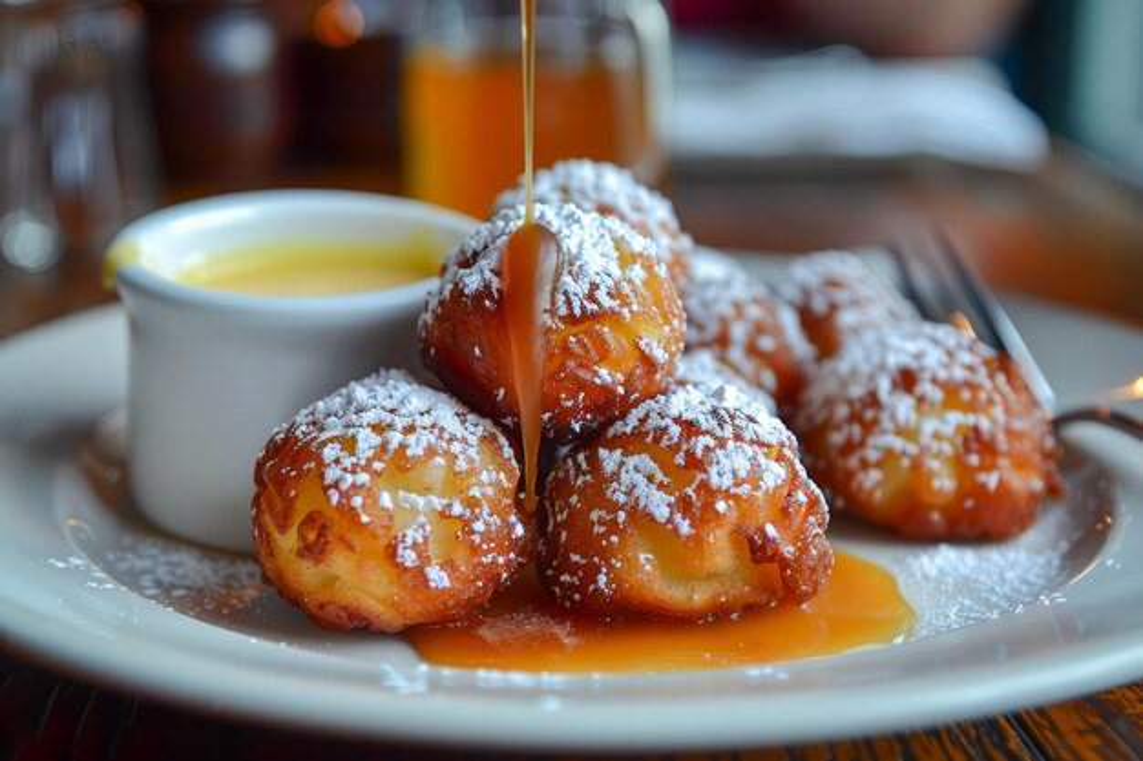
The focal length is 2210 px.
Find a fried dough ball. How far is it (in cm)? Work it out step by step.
Position in the image: (685, 513)
Endpoints: (546, 528), (820, 499)
Span in pixels = √((820 − 546)² + (528 − 499)²) = 276 px
Physical span ≈ 4.6 cm
Distance = focal length × physical span / span in pixels = 2210 × 4.6 / 276 = 36.8 cm
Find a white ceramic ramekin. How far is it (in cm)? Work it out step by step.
Position in the image: (247, 344)
Endpoints: (134, 497), (364, 194)
Span in pixels = √((364 − 134)² + (497 − 194)²) = 380 px
Physical span ≈ 7.1 cm
Distance = focal length × physical span / span in pixels = 2210 × 7.1 / 380 = 41.3 cm
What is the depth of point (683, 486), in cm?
36.5
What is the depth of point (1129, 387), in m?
0.45
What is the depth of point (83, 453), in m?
0.44
